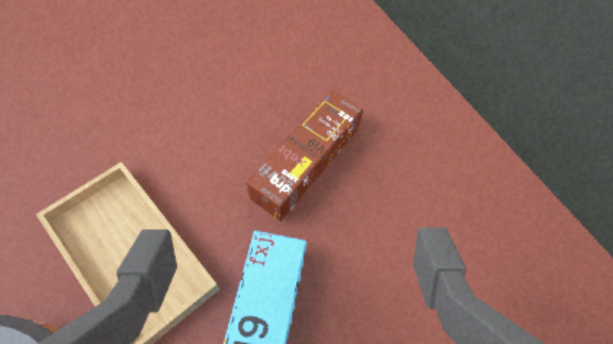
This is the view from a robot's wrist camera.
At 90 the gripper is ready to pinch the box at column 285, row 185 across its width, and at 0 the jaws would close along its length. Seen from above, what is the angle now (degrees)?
53
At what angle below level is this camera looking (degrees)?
62
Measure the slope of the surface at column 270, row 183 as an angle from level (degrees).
0
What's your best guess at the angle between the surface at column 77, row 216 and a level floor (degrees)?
0
